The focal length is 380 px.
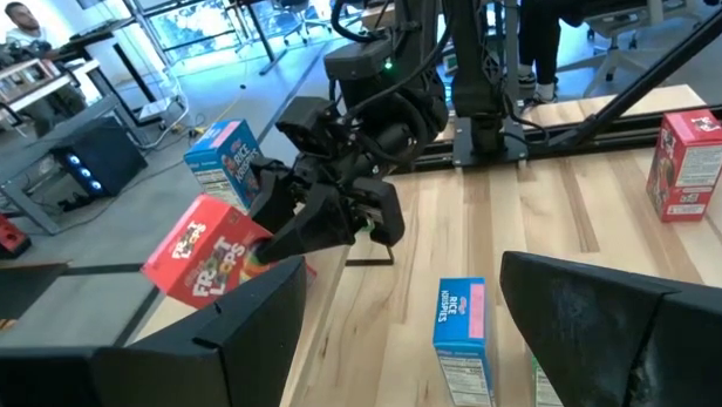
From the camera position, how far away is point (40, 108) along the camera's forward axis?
11.583ft

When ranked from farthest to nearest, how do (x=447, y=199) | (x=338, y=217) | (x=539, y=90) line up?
(x=539, y=90), (x=447, y=199), (x=338, y=217)

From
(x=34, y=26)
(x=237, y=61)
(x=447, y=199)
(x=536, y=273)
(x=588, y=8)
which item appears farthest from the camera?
(x=237, y=61)

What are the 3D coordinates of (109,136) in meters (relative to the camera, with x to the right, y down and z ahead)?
(-2.404, -0.639, 3.630)

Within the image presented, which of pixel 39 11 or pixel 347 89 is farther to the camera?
pixel 39 11

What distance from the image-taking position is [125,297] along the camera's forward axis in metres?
2.381

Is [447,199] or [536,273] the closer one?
[536,273]

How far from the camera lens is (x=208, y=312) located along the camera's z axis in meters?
0.071

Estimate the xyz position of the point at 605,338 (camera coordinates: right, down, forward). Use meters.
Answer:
(0.043, 0.024, 0.065)

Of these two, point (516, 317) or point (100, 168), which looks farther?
point (100, 168)

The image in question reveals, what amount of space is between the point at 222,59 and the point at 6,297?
3.417 meters

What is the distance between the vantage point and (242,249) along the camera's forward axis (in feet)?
1.005

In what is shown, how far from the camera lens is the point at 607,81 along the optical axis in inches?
86.15

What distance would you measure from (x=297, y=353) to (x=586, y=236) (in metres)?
0.428

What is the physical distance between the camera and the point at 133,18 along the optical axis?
4.180 metres

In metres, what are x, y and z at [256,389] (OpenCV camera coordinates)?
(-0.020, 0.035, 0.071)

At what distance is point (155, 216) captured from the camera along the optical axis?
10.224 ft

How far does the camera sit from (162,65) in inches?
180.86

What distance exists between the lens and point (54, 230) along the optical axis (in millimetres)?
3421

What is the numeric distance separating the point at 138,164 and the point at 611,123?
4212 millimetres

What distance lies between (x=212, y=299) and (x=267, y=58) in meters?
5.235

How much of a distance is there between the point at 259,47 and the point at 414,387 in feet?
16.683

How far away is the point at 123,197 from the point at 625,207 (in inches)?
158.32
